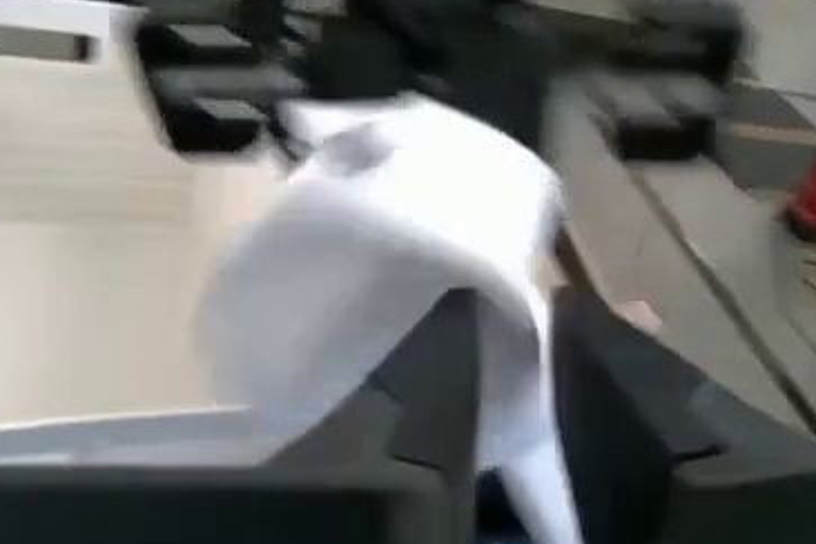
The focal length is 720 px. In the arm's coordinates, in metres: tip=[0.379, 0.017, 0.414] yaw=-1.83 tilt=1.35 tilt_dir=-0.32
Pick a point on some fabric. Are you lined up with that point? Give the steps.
Fabric: at (384, 259)
Spot straight below the gripper: below the picture
Error right in the picture ~ -0.019 m
Error up in the picture ~ 0.010 m
Picture right, in the arm's axes = (cos(yaw), sin(yaw)) = (cos(-1.83), sin(-1.83)) = (-0.256, -0.967)
Picture up, in the arm's axes = (-sin(yaw), cos(yaw)) = (0.967, -0.256)
Move = error right * picture right + error up * picture up = -0.019 * (-0.256, -0.967) + 0.010 * (0.967, -0.256) = (0.015, 0.016) m
New position = tip + move = (0.379, 0.017) + (0.015, 0.016) = (0.394, 0.033) m
Length of the move = sqrt(0.015**2 + 0.016**2) = 0.022 m
Lined up (within 0.02 m)? 0.022 >= 0.02, so no
